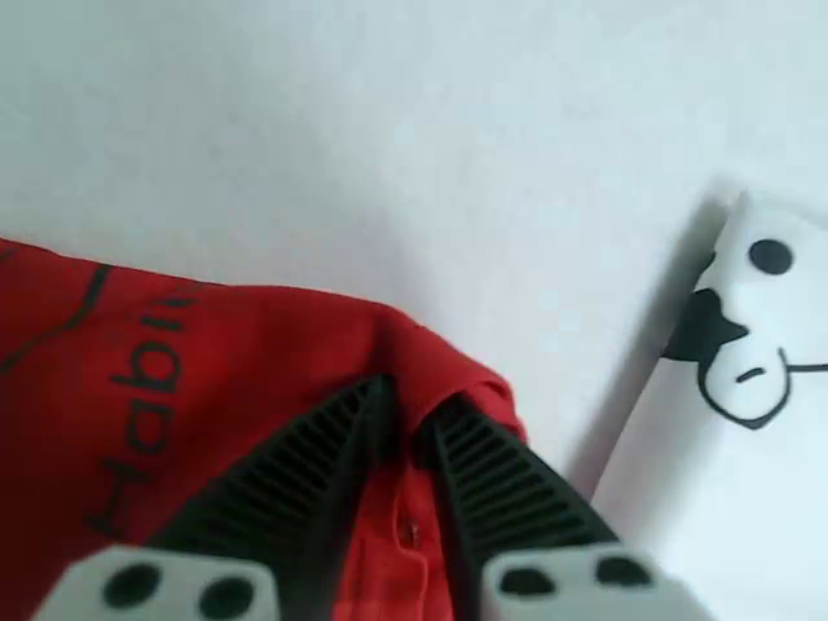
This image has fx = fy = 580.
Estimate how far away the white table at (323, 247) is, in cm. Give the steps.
True size ≈ 19.1 cm
Edges: (44, 247), (709, 247)
Apparent size = 709 - 44 = 665 px
Depth = focal length × true size / apparent size = 580 × 19.1 / 665 = 16.7 cm
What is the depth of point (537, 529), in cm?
8.6
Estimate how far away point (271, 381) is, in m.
0.143
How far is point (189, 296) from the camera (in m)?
0.150
